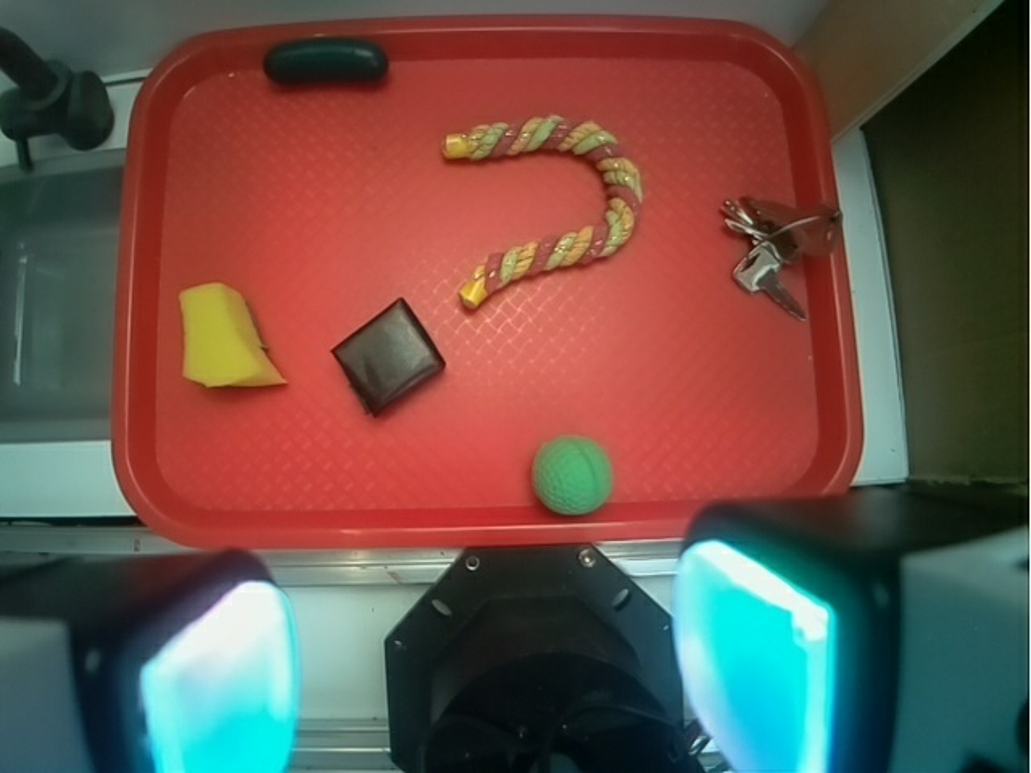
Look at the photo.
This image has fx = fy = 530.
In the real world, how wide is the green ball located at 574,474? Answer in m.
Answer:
approximately 0.04 m
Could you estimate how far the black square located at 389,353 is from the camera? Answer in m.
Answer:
approximately 0.28 m
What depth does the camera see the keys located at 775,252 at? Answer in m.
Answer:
approximately 0.30 m
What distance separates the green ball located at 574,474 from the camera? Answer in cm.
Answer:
approximately 25 cm
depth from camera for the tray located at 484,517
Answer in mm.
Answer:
approximately 280 mm
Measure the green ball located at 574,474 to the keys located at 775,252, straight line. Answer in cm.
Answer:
approximately 18 cm
